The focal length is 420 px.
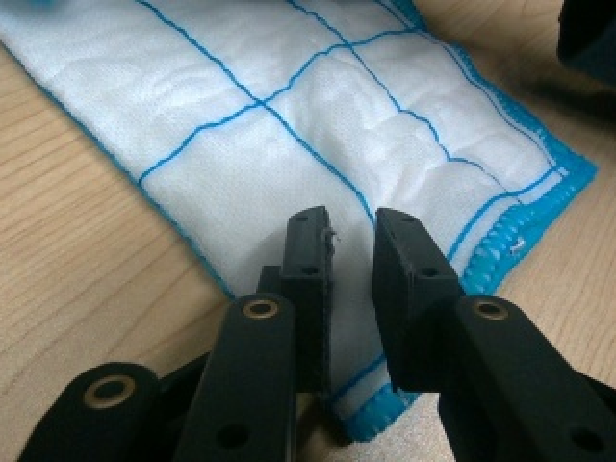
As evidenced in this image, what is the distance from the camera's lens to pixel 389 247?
8.4cm

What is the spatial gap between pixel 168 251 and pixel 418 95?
0.10 metres

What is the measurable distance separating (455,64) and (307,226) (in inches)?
4.51

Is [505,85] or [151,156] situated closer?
[151,156]

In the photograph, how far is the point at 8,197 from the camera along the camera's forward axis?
0.10m

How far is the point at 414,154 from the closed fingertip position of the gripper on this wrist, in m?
0.05

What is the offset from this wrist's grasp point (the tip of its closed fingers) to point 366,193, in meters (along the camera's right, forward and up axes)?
(0.005, 0.006, 0.017)

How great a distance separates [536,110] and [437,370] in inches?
5.49

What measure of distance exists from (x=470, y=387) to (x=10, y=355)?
3.56 inches

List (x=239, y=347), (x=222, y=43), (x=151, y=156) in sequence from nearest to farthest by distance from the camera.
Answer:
(x=239, y=347)
(x=151, y=156)
(x=222, y=43)

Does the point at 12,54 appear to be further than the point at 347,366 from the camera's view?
Yes

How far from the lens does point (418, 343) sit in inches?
2.91

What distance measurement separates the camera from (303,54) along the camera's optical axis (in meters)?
0.15

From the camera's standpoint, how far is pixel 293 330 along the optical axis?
0.06 m

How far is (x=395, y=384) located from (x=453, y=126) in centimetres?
10.1

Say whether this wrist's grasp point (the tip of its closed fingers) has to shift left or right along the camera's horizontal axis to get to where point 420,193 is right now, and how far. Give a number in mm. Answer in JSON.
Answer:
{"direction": "right", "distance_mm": 24}

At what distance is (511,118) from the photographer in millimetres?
156

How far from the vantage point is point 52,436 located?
50 millimetres

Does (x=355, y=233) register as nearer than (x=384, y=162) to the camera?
Yes

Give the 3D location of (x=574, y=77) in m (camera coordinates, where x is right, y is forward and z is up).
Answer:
(0.122, 0.188, 0.070)

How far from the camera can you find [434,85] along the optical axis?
0.15m

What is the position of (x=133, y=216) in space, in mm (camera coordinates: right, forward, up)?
(-45, 109, 4)

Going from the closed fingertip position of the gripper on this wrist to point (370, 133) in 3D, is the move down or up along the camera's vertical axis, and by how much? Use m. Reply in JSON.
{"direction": "up", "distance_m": 0.038}

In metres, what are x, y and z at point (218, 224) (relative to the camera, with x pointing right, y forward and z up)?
(-0.024, 0.110, 0.002)

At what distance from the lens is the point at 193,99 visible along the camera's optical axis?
130 mm

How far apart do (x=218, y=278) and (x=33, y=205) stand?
0.05 metres

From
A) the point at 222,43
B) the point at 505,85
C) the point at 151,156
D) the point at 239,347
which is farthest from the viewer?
the point at 505,85
